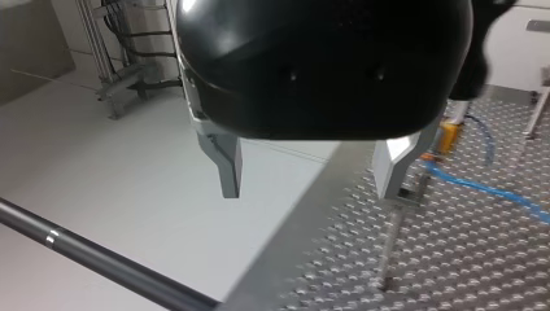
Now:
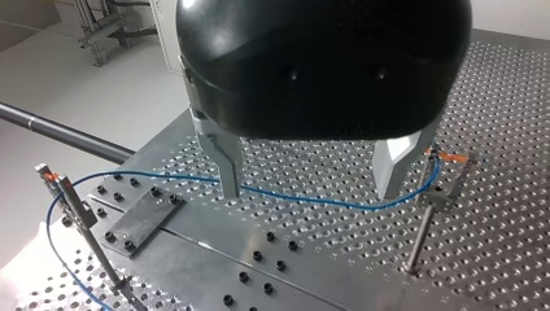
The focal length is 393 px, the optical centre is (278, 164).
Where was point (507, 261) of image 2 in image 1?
out of view
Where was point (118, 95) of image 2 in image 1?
[137, 152]
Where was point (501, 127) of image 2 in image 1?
out of view
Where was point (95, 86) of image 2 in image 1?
[111, 141]
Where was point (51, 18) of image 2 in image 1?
[64, 66]
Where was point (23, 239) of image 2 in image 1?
out of view
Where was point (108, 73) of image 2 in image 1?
[125, 127]
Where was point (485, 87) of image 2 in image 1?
out of view
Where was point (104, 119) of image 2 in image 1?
[121, 181]
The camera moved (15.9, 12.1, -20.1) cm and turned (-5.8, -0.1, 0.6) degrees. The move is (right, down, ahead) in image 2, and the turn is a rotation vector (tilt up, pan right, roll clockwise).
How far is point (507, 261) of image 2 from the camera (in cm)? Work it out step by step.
In image 1: out of view, so can't triangulate
Depth by eye ≈ 43.7 cm
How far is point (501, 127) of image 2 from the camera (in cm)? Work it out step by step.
In image 1: out of view, so can't triangulate
Depth by eye ≈ 60.4 cm
